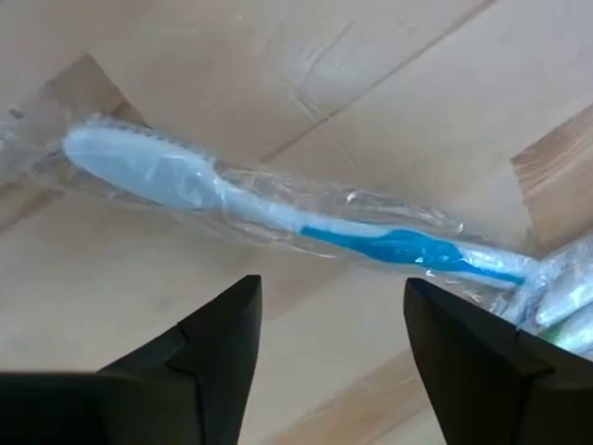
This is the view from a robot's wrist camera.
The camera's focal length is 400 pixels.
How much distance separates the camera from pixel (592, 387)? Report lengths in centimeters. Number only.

4.8

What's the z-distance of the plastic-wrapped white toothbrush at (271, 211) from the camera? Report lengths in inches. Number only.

4.3

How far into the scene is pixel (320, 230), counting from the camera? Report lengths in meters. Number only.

0.113

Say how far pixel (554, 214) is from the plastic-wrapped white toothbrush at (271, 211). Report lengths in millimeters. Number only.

98

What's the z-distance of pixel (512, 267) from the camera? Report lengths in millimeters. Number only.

134

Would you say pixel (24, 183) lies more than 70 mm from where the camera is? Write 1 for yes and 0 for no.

1

